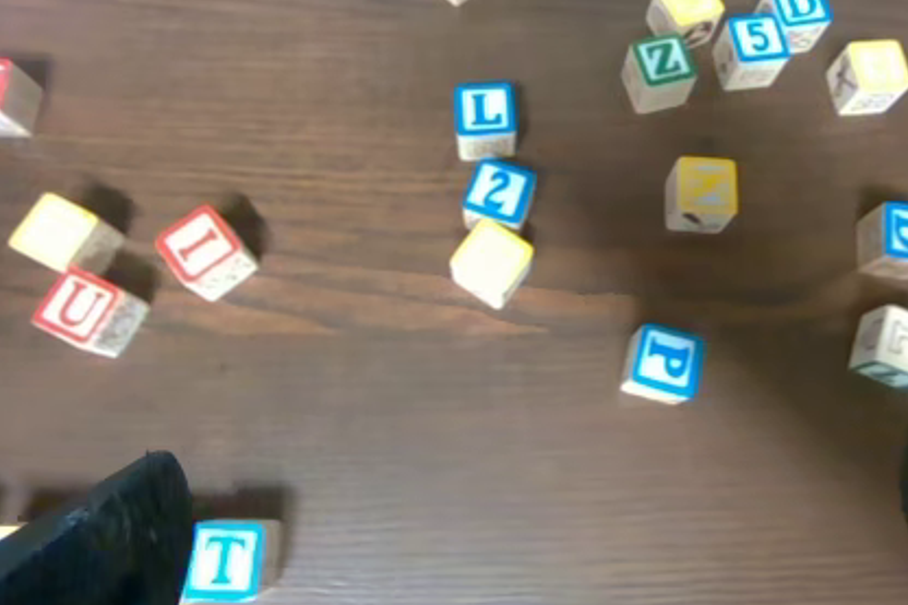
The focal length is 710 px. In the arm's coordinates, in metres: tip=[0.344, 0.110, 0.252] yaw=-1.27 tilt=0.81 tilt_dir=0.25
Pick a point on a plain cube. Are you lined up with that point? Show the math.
Plain cube: pixel (898, 346)
Spot straight below the gripper: (506, 516)
Offset right in the picture ≈ 0.187 m
Offset up in the picture ≈ 0.078 m
Picture right, in the arm's axes = (cos(yaw), sin(yaw)) = (cos(-1.27), sin(-1.27)) = (0.296, -0.955)
Picture up, in the arm's axes = (-sin(yaw), cos(yaw)) = (0.955, 0.296)
Move = offset right × picture right + offset up × picture up = 0.187 × (0.296, -0.955) + 0.078 × (0.955, 0.296) = (0.130, -0.155) m
New position = tip + move = (0.344, 0.110) + (0.130, -0.155) = (0.474, -0.045) m
Length of the move = √(0.130² + (-0.155)²) = 0.202 m
Lined up (within 0.02 m)? 0.202 ≥ 0.02, so no
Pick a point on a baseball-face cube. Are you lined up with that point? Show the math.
Baseball-face cube: pixel (869, 73)
Spot straight below the gripper: (506, 516)
Offset right in the picture ≈ 0.194 m
Offset up in the picture ≈ 0.231 m
Picture right, in the arm's axes = (cos(yaw), sin(yaw)) = (cos(-1.27), sin(-1.27)) = (0.296, -0.955)
Picture up, in the arm's axes = (-sin(yaw), cos(yaw)) = (0.955, 0.296)
Move = offset right × picture right + offset up × picture up = 0.194 × (0.296, -0.955) + 0.231 × (0.955, 0.296) = (0.278, -0.117) m
New position = tip + move = (0.344, 0.110) + (0.278, -0.117) = (0.622, -0.007) m
Length of the move = √(0.278² + (-0.117)²) = 0.302 m
Lined up (within 0.02 m)? 0.302 ≥ 0.02, so no
